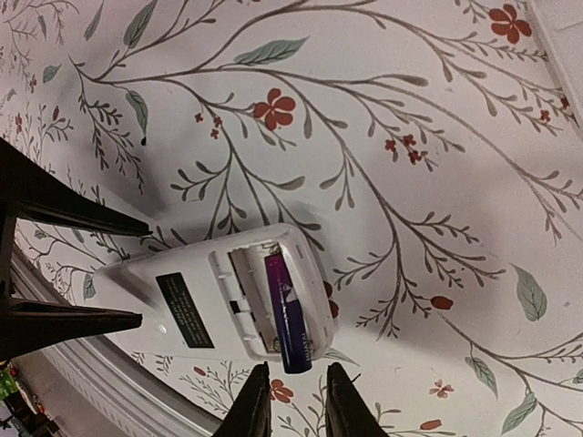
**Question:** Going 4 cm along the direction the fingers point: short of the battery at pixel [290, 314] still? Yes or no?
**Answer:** No.

